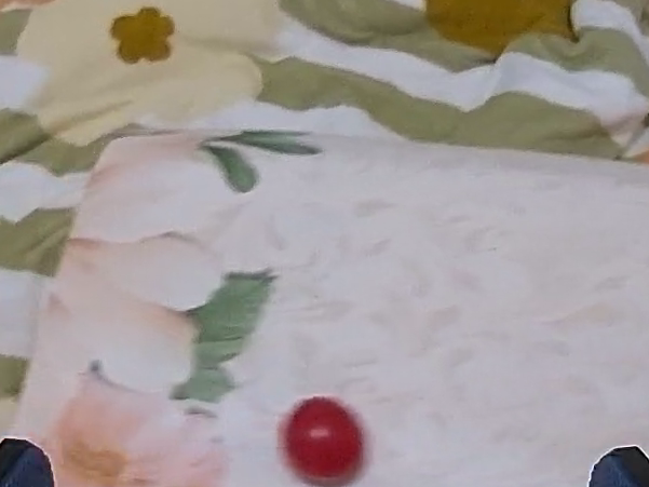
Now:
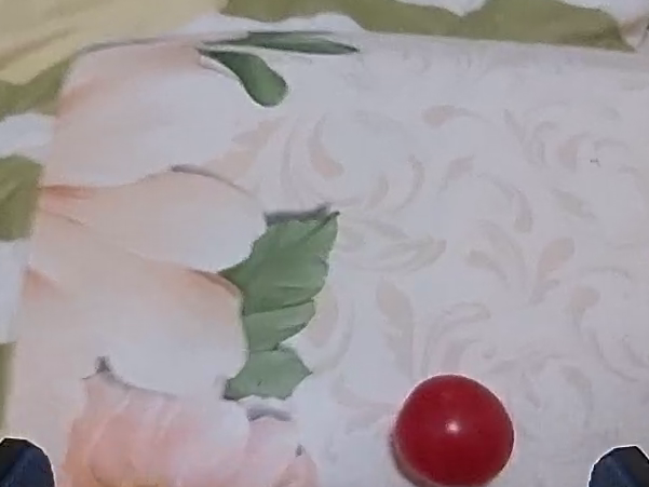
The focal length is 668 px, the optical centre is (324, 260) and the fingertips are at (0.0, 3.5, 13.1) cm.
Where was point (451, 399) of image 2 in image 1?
[318, 413]
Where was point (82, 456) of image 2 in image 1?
[70, 426]
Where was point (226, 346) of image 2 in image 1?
[180, 362]
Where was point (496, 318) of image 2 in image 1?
[382, 363]
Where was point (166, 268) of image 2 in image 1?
[148, 304]
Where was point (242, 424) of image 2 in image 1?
[181, 417]
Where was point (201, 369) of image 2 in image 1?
[160, 377]
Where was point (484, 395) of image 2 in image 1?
[345, 414]
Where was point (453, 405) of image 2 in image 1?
[318, 416]
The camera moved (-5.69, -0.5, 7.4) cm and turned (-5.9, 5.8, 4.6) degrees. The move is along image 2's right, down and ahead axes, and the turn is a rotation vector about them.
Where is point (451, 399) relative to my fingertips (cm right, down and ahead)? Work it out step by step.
Match in image 1: (318, 413)
Lens distortion: small
With the camera's turn undone = (318, 413) rotated by (5.9, -5.8, -4.6) degrees = (260, 345)
Disparity in x = 260 - 451 = -191 px
Pixels from centre = 260 - 324 = -64 px
Depth = (focal length * move right - pixels from centre * move ahead) / disparity = (668 * (-5.69) - (-64) * 7.4) / (-191) = (-3800.92 - (-473.6)) / (-191) = -3327.32 / (-191) = 17.4 cm
Right of the camera = (x - centre x) * depth / focal length = (451 - 324) * 17.4 / 668 = 3.3 cm
Down from the camera = (y - centre y) * depth / focal length = (399 - 260) * 17.4 / 668 = 3.6 cm
From the fingertips = (right, down, depth) - fingertips = (3.3, 3.6, 17.4) - (0.0, 3.5, 13.1) = (3.3, 0.1, 4.3) cm
Is that point where the fingertips would close? no
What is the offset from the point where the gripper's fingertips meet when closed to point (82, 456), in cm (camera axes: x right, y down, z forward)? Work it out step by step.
Match in image 1: (70, 426)
Lens distortion: too large to triangulate
Estimated depth: about 18.0 cm
Right of the camera: about -7.1 cm
Down from the camera: about 5.7 cm
From the fingertips = (right, down, depth) - fingertips = (-7.1, 5.7, 18.0) - (0.0, 3.5, 13.1) = (-7.1, 2.2, 4.9) cm
Is that point where the fingertips would close? no
